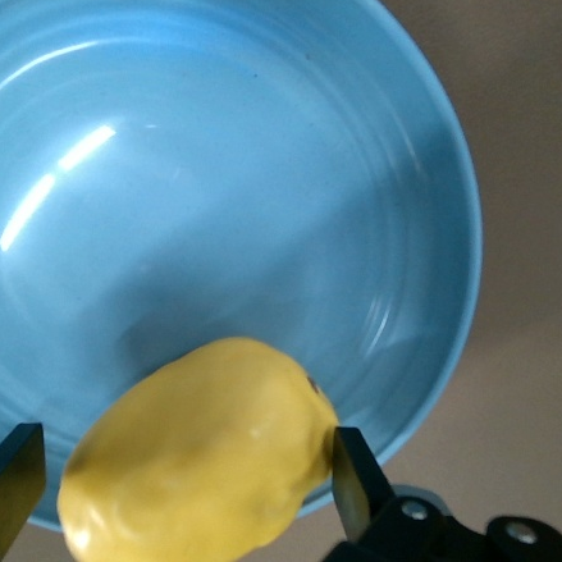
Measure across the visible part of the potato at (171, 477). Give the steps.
True size ≈ 8.1 cm
Edges: (64, 534), (326, 397)
Size in the image = √((326 - 64)² + (534 - 397)²) = 296 px
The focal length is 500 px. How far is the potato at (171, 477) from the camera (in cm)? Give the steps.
Depth = focal length × true size / size in the image = 500 × 8.1 / 296 = 13.7 cm
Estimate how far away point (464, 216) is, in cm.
13.9
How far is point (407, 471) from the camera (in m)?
0.189
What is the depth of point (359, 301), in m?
0.163
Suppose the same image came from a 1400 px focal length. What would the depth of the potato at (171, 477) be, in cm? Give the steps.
Depth = focal length × true size / size in the image = 1400 × 8.1 / 296 = 38.3 cm
